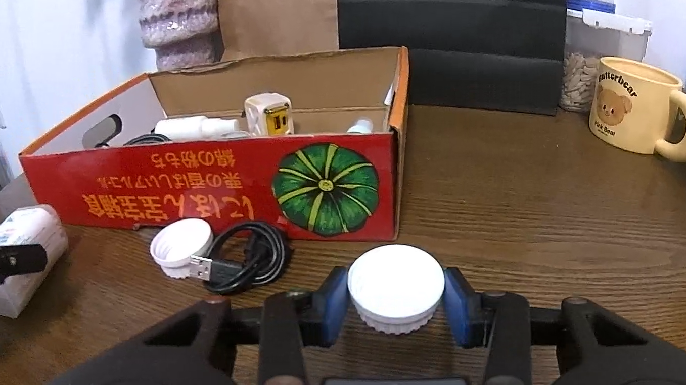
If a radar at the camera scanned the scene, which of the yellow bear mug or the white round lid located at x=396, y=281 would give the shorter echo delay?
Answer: the white round lid
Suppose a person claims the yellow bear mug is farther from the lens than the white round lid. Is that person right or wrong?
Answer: right
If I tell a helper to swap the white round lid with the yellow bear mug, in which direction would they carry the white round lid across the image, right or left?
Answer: right
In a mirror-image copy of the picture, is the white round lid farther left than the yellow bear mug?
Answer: no
